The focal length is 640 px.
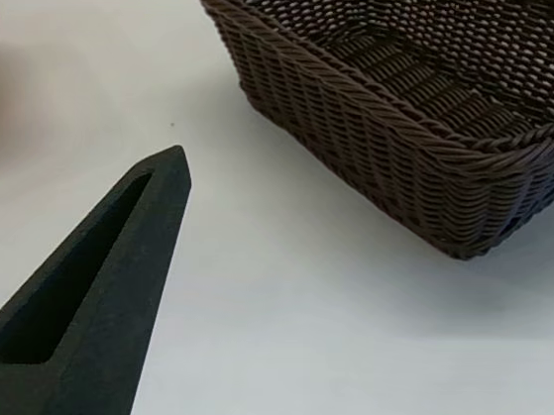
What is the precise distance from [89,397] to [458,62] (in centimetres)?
42.0

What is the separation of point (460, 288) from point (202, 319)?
0.421 ft

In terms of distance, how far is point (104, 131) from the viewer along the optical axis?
1.515 feet

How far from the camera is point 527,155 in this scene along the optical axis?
0.844 feet

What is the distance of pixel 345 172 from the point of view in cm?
38.2

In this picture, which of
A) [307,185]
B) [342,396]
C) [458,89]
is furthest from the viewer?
[458,89]

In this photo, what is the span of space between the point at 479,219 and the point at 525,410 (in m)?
0.09

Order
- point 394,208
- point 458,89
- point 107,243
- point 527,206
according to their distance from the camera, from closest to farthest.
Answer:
point 107,243, point 527,206, point 394,208, point 458,89

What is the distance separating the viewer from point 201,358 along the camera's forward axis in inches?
11.92

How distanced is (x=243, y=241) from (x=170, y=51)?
9.81 inches

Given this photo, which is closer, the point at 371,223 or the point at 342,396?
the point at 342,396

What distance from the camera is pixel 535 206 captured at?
32.6 centimetres

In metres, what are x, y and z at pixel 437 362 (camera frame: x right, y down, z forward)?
(0.073, 0.070, 0.284)

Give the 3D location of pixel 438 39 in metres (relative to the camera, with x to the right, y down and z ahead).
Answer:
(0.121, -0.126, 0.462)

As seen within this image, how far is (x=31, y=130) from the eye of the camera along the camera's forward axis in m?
0.47

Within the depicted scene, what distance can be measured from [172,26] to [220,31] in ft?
0.62

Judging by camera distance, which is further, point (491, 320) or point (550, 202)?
point (550, 202)

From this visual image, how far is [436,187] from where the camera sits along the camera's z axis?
296mm

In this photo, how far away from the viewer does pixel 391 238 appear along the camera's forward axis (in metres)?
0.35

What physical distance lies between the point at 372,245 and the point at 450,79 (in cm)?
17.2

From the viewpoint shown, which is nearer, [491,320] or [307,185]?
[491,320]

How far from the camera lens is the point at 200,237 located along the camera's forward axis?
1.202 feet

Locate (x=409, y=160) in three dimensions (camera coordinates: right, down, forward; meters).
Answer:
(0.064, -0.022, 0.301)
